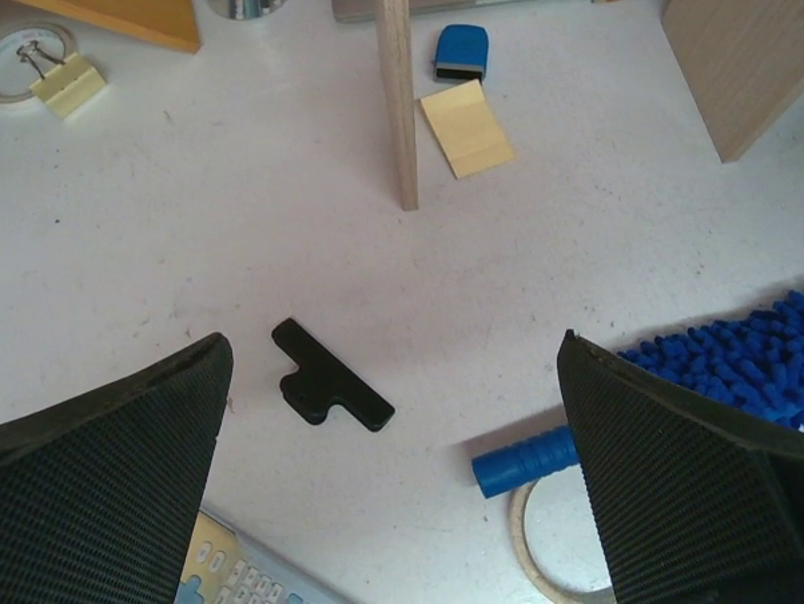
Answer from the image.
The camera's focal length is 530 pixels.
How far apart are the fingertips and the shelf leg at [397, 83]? approximately 17.2 cm
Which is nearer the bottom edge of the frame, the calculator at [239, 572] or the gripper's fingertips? the calculator at [239, 572]
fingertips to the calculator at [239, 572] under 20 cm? no
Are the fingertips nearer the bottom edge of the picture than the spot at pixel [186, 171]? yes
